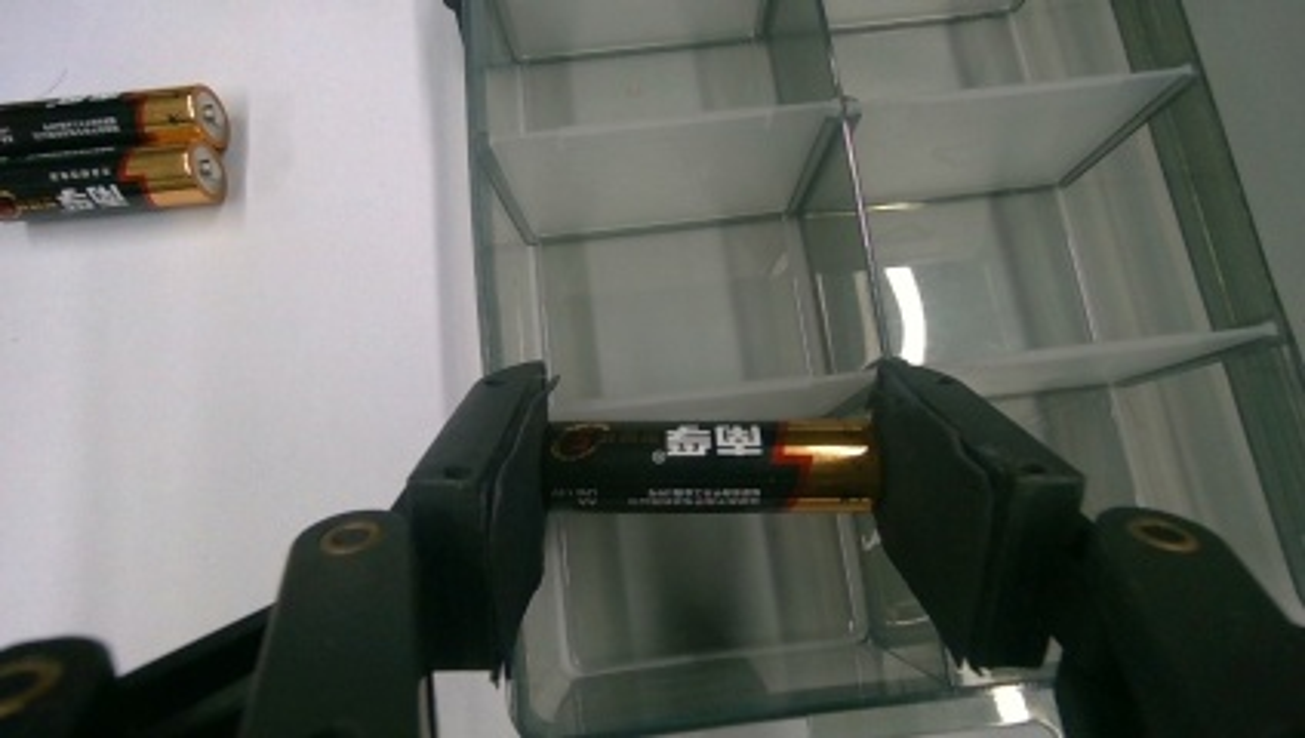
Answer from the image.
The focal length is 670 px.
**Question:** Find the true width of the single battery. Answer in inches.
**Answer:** around 0.4 inches

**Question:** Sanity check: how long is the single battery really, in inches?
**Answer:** around 1.7 inches

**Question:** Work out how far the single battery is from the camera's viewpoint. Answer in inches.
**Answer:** around 3.3 inches

